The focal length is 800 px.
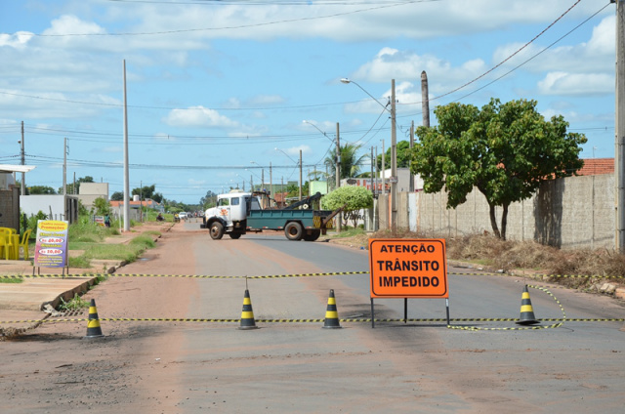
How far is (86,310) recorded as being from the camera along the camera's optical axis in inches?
579

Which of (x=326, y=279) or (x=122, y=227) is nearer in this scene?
(x=326, y=279)

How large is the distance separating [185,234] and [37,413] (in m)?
50.6

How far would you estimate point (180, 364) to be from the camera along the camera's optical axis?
363 inches

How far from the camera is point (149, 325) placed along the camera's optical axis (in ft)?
41.4

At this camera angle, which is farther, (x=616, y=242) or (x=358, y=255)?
(x=358, y=255)

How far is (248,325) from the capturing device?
11992 mm

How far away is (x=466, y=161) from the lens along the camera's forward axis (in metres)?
26.3

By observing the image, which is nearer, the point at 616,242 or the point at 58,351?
the point at 58,351

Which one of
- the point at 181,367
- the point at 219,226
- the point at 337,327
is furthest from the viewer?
the point at 219,226

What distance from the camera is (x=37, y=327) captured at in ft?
41.5

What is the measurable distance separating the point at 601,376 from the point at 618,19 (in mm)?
12301

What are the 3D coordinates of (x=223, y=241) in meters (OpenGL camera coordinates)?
(-4.84, -1.88, -43.34)

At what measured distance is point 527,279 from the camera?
20.3 meters

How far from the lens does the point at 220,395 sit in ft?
24.8

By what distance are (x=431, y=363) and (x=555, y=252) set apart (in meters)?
14.1

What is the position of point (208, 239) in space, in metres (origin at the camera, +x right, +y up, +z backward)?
(-6.04, -1.90, -46.47)

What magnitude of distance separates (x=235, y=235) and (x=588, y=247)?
2726 cm

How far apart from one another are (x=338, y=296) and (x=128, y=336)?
18.3 feet

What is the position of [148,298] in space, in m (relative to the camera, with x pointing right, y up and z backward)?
(-3.37, -1.88, -16.48)

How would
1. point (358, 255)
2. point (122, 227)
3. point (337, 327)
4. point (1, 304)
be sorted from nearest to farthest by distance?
point (337, 327) → point (1, 304) → point (358, 255) → point (122, 227)

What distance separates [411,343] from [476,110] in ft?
59.7

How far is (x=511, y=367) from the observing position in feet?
28.9
